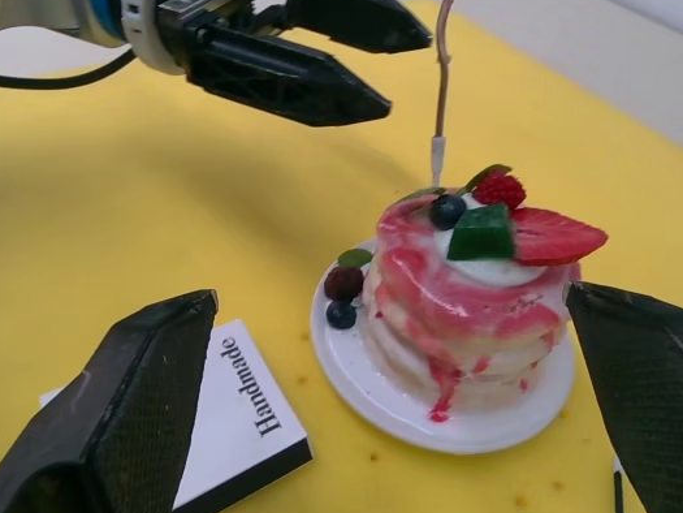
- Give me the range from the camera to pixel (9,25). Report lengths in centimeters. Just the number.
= 24
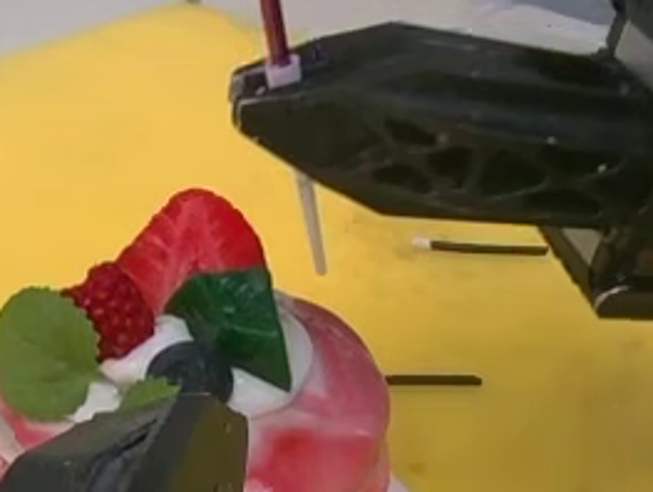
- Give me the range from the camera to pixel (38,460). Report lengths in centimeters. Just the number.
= 8
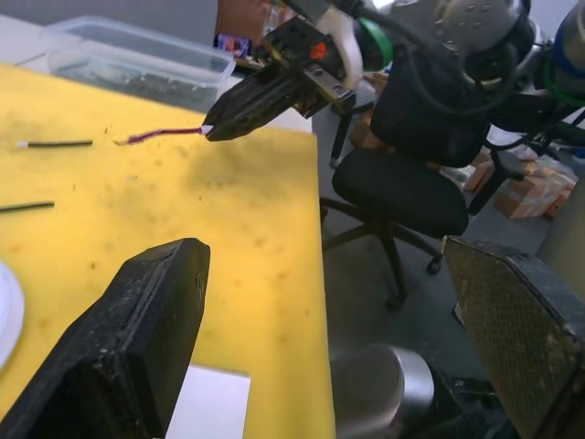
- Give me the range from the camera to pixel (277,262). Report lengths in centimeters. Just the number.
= 26
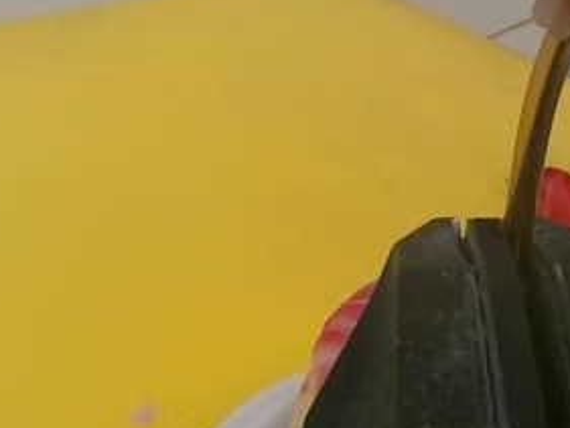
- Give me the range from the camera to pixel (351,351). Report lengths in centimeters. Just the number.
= 7
